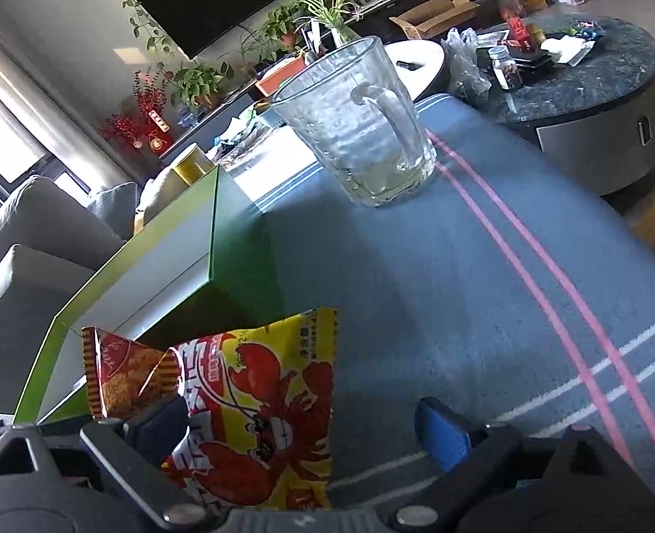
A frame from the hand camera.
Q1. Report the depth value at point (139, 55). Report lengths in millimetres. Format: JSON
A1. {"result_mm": 2036}

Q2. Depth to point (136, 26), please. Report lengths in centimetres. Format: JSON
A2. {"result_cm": 190.8}

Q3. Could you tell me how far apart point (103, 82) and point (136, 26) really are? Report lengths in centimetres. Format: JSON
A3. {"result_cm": 43.0}

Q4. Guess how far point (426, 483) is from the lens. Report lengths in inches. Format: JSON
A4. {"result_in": 5.0}

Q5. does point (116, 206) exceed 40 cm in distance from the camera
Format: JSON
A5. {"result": true}

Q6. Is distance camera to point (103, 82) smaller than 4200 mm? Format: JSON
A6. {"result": true}

